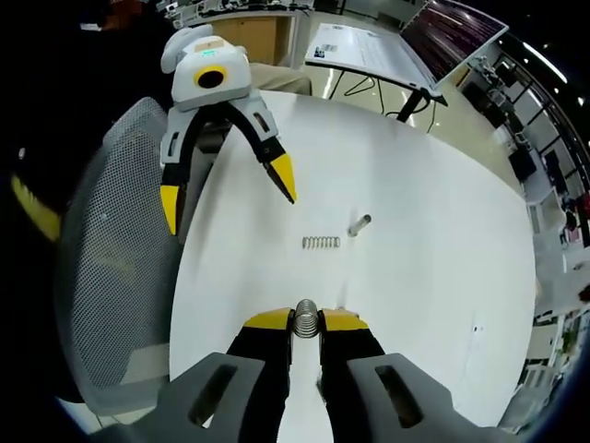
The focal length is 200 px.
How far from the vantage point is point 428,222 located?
315mm

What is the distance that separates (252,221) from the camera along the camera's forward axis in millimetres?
279

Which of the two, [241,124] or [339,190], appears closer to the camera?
[241,124]

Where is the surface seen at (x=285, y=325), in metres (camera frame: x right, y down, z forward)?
(-0.009, 0.050, 0.088)

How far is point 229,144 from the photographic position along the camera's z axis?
1.049 feet

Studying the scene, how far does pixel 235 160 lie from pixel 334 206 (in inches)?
7.27

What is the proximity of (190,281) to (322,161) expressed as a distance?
287 mm

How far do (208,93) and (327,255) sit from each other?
24.8 centimetres

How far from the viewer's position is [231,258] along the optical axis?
0.847 ft

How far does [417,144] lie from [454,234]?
0.228 m

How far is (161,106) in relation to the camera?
0.579 ft

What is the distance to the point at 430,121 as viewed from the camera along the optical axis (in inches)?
66.13

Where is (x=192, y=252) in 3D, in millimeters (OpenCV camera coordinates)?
(-162, 40, 253)

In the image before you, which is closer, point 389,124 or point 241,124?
point 241,124

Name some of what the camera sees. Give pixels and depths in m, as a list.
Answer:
- spring (306, 313): 0.112 m

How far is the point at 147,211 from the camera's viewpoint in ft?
0.677

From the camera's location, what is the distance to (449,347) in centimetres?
24.0

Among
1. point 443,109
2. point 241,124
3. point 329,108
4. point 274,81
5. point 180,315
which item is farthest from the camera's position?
point 443,109
